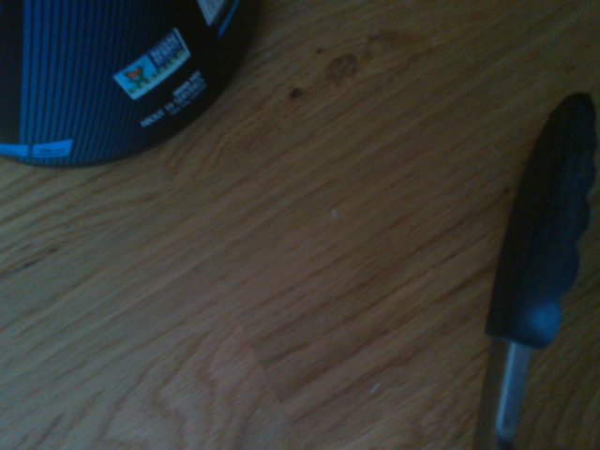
Please report the distance between the lens and the blue label @ x=104, y=70.
A: 15.2 centimeters
B: 10.2 centimeters
C: 6.8 centimeters
D: 4.5 centimeters
Answer:
A
Less than 10 centimeters between the lens and the spot at x=435, y=37?
A: No
B: Yes
Answer:
A
What is the depth value of the spot at x=411, y=18?
A: 13.3 centimeters
B: 8.3 centimeters
C: 34.0 centimeters
D: 21.2 centimeters
Answer:
D
Range to the spot at x=22, y=397?
A: 9.6 centimeters
B: 39.6 centimeters
C: 4.7 centimeters
D: 19.5 centimeters
Answer:
D
Depth reading at the spot at x=337, y=83?
A: 20.9 centimeters
B: 44.4 centimeters
Answer:
A
